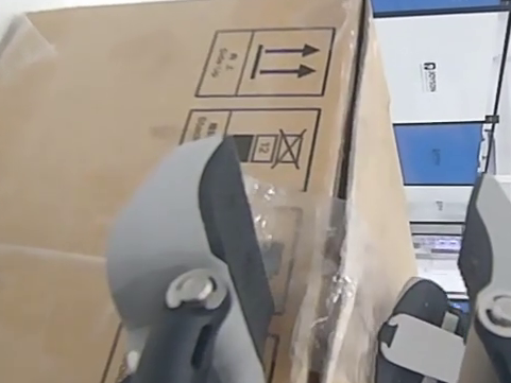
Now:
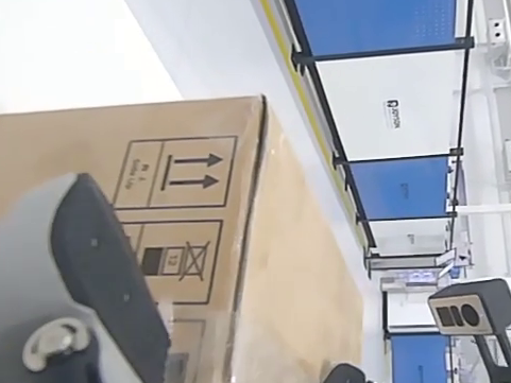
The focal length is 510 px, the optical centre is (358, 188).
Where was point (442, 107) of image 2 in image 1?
[480, 72]
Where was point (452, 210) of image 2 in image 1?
[482, 179]
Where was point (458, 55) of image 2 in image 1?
[501, 18]
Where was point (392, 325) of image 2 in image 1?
hidden
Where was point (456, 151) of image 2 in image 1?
[491, 118]
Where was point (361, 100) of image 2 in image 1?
[398, 60]
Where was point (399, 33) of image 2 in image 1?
out of view
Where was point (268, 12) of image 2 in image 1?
out of view
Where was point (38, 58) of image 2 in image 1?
out of view
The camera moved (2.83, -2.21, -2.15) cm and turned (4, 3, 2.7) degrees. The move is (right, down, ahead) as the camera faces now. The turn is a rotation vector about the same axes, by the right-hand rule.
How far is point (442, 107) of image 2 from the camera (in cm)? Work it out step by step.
Same point in image 1: (480, 72)
Lens distortion: small
Without the rotation = (480, 72) rotated by (-4, -3, -2.7) degrees = (446, 105)
Shift in x = 446 - 442 = 4 px, too small to triangulate
Depth by eye ≈ 370.3 cm
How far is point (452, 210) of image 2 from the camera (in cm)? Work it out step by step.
Same point in image 1: (482, 179)
Lens distortion: small
Without the rotation = (482, 179) rotated by (-4, -3, -2.7) degrees = (454, 209)
Shift in x = 454 - 452 = 2 px, too small to triangulate
Depth by eye ≈ 528.7 cm
